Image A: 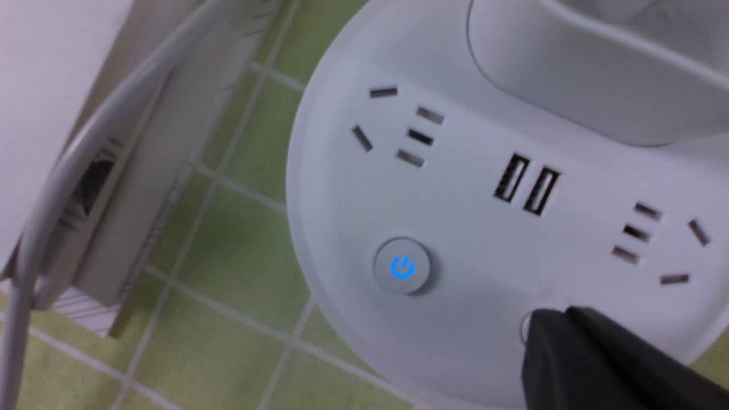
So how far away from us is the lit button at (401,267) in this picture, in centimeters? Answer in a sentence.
The camera sees the lit button at (401,267) at a depth of 14.8cm.
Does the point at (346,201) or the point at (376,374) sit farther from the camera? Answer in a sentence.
In this photo, of the point at (346,201) and the point at (376,374), the more distant one is the point at (376,374).
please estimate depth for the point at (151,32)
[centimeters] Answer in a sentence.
The estimated depth of the point at (151,32) from the camera is 14.6cm.
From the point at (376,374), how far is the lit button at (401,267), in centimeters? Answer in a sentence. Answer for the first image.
The Euclidean distance from the point at (376,374) to the lit button at (401,267) measures 5.3cm.
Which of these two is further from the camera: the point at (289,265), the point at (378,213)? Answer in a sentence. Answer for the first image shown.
Depth comparison of the point at (289,265) and the point at (378,213): the farther is the point at (289,265).
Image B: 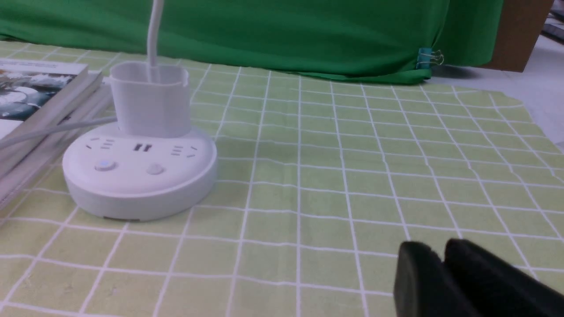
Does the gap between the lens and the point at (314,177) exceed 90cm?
no
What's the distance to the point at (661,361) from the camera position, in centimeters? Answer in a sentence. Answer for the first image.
The point at (661,361) lies at roughly 9.5cm from the camera.
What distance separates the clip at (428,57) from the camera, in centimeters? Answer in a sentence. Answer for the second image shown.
The z-distance from the camera to the clip at (428,57) is 59.7cm.
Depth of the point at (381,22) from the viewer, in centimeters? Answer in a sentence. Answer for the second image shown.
The distance from the camera to the point at (381,22) comes out to 57.3cm.
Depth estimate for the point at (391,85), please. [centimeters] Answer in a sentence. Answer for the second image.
The scene depth at the point at (391,85) is 60.8cm.
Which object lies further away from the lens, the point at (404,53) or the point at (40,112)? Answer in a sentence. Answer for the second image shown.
As for the point at (404,53) and the point at (40,112), the farther away is the point at (404,53).
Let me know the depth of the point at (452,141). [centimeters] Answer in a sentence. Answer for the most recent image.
The range from the camera to the point at (452,141) is 49.2cm.
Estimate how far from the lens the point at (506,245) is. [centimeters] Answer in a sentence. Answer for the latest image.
The camera sees the point at (506,245) at a depth of 35.3cm.
